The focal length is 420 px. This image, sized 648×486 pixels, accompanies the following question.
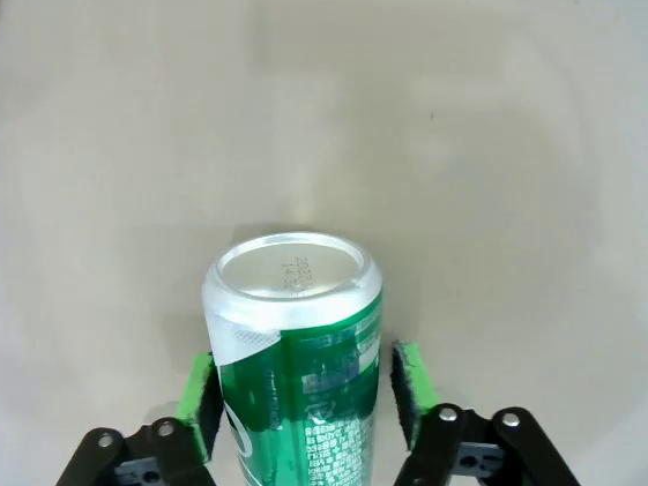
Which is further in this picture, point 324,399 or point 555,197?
point 555,197

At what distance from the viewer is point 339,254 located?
0.392 feet

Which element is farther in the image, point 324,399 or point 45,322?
point 45,322

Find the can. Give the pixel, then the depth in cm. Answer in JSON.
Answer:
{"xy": [295, 369], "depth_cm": 10.4}

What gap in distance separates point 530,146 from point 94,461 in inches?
6.54

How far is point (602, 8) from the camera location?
0.109 m

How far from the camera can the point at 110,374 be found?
0.178 m

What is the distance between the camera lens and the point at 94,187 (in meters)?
0.143

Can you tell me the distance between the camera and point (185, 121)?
133mm

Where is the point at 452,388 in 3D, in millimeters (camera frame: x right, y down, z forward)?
(58, 65, 172)

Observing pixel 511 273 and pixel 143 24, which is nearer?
pixel 143 24

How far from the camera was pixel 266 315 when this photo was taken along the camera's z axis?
0.331 ft

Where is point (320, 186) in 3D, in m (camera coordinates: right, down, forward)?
(-0.001, -0.019, 0.140)

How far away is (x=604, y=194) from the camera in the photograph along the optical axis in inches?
5.36

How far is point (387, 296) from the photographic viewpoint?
0.510ft

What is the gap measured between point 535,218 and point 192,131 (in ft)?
0.419

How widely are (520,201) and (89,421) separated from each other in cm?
24.1
